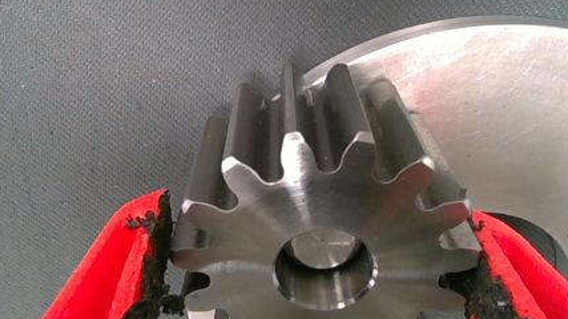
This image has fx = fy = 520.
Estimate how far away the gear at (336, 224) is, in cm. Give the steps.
Real span ≈ 4.6 cm
Edge pixels: (191, 181), (472, 265)
Span in pixels = √((472 − 191)² + (265 − 181)²) = 293 px
Distance from the camera = focal length × real span / span in pixels = 520 × 4.6 / 293 = 8.2 cm
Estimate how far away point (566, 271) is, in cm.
12.4
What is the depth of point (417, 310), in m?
0.084
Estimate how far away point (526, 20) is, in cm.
10.6
